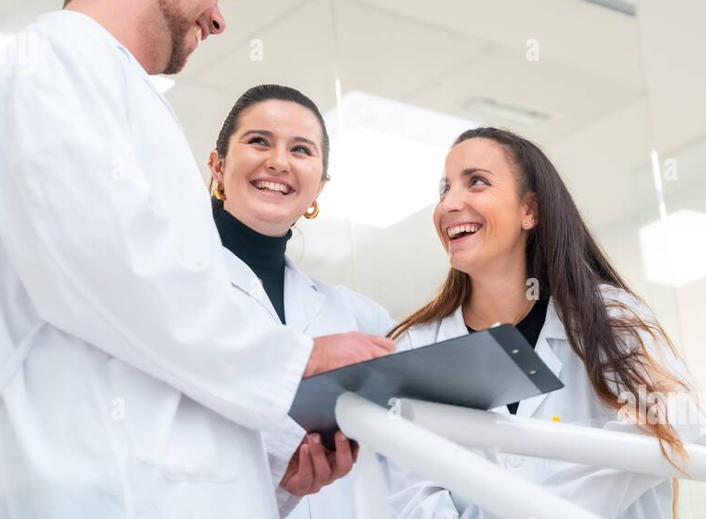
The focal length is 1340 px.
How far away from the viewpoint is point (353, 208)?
3.59 metres

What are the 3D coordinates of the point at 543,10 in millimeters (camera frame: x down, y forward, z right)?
(-818, 4375, 626)

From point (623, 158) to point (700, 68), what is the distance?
3.09ft

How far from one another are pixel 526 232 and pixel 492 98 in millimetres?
1516

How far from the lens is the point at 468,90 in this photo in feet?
13.4

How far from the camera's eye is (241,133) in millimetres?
2832

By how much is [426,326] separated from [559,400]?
0.39m

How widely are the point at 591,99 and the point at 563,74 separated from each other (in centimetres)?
13

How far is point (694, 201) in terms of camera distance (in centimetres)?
559

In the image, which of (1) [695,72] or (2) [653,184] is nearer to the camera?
(2) [653,184]

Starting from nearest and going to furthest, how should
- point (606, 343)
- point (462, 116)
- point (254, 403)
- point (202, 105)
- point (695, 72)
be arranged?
1. point (254, 403)
2. point (606, 343)
3. point (202, 105)
4. point (462, 116)
5. point (695, 72)

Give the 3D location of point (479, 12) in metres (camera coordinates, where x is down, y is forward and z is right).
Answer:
(-0.78, 4.20, 0.40)

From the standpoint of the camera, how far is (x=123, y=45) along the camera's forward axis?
71.7 inches

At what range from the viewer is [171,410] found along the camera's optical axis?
1490 mm

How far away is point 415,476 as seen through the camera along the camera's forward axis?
224cm

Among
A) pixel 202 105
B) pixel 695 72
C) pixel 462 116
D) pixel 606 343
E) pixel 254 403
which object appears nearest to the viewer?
pixel 254 403

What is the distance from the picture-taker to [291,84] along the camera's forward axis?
360 cm

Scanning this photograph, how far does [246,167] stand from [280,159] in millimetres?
70

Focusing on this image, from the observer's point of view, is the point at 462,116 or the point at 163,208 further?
the point at 462,116

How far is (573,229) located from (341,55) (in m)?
1.34

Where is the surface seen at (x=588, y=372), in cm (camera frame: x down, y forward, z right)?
(19, 223, 39)

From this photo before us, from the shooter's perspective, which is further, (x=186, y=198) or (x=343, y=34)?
(x=343, y=34)

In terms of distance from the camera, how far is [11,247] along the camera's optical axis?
1.56 m
